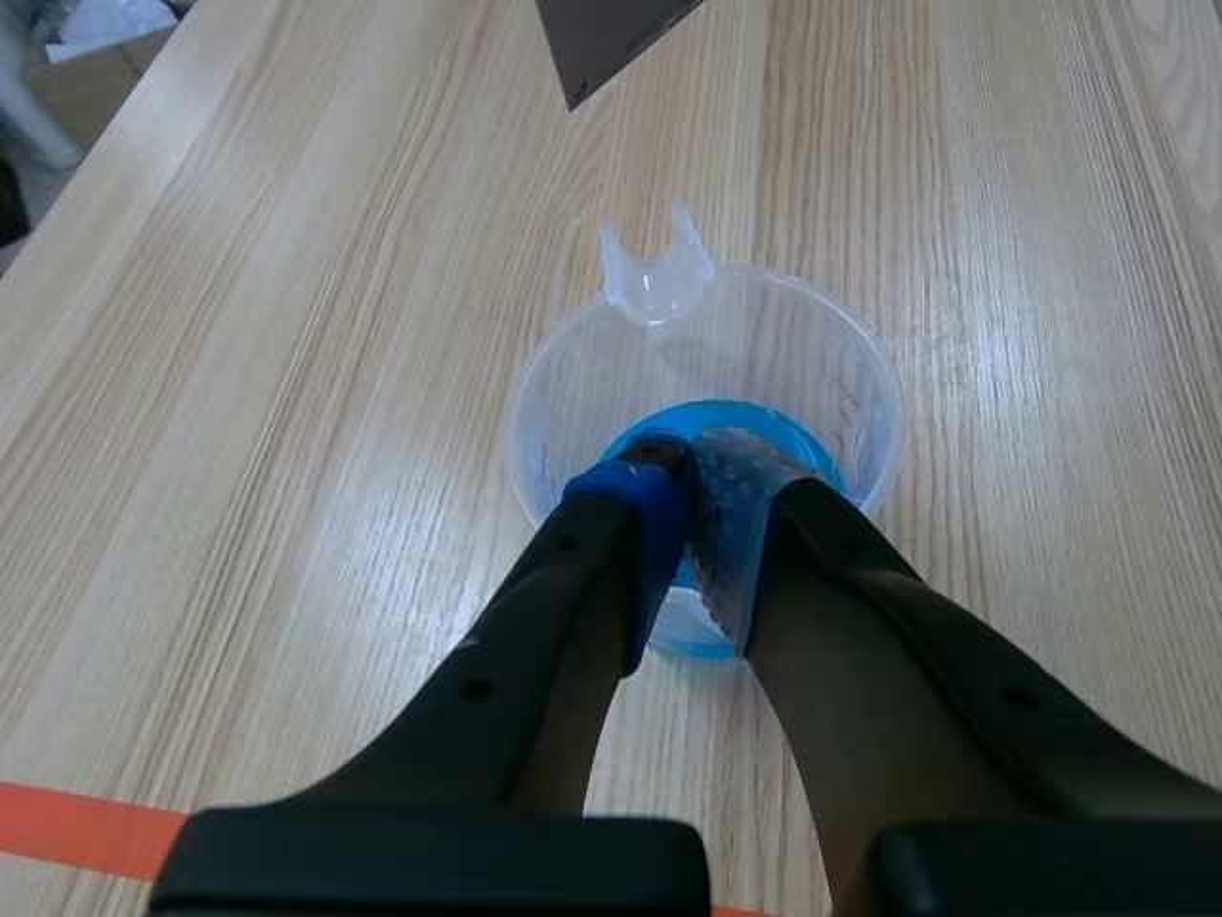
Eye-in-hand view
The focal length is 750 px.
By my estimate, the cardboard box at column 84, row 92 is 1631 mm from the camera.
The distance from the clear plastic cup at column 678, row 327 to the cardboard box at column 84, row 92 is 2021 mm.
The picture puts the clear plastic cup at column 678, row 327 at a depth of 200 mm.
